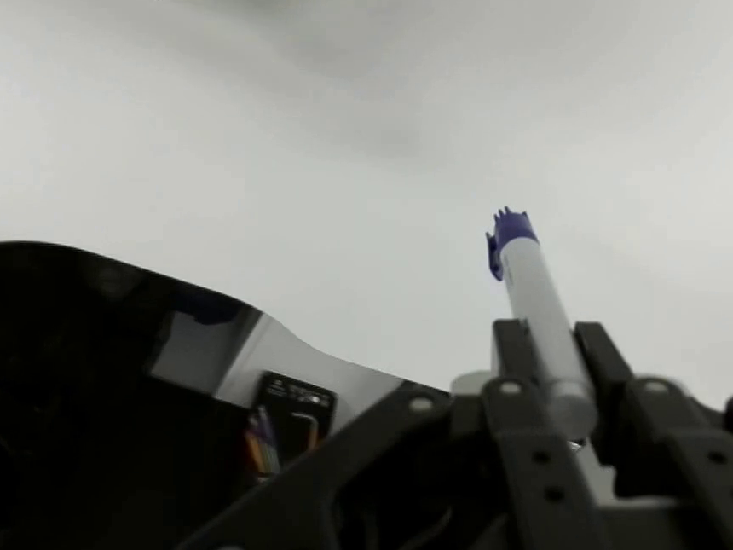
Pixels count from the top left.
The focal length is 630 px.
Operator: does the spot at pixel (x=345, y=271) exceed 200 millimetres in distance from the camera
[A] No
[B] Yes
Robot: B
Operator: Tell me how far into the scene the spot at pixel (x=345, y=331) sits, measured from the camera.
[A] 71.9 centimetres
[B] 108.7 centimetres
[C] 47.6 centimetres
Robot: C
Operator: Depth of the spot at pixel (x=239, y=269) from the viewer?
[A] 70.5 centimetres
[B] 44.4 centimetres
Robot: B
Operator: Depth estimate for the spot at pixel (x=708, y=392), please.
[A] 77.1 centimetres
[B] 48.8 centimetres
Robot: B
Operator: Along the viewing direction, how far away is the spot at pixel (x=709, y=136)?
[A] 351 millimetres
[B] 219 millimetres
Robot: A
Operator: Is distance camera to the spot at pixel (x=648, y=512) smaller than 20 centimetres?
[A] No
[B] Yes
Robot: B
